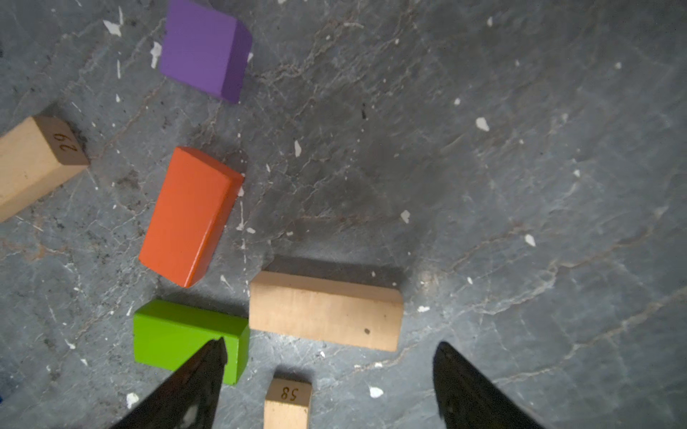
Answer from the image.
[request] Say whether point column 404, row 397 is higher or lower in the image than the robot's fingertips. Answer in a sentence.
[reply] Point column 404, row 397 is lower in the image.
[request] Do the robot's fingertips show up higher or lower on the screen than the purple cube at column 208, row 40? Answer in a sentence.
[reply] The robot's fingertips are lower in the picture.
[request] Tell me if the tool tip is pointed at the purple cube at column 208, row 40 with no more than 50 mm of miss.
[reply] No
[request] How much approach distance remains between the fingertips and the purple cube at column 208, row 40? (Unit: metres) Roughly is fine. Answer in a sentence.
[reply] Counting only the direction the gripper points, the purple cube at column 208, row 40 is ahead of the jaw tips by 0.06 m.
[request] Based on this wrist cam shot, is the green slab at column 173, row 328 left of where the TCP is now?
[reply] Yes
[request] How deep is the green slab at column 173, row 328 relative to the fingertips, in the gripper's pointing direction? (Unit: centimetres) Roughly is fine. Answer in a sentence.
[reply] Measured along the approach axis, the fingertips are short of the green slab at column 173, row 328 by 3 cm.
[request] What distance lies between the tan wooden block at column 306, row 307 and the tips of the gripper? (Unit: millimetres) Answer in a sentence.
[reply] Right now, the tan wooden block at column 306, row 307 is 27 mm from the gripper tips.
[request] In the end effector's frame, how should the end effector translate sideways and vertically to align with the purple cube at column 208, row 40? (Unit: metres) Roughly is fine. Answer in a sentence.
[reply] To line the gripper up with the purple cube at column 208, row 40 in its own frame, it should move 0.05 m to the left and 0.10 m up.
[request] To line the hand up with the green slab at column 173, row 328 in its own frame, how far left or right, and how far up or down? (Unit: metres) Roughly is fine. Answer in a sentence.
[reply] To line the gripper up with the green slab at column 173, row 328 in its own frame, it should move 0.08 m to the left and 0.02 m down.
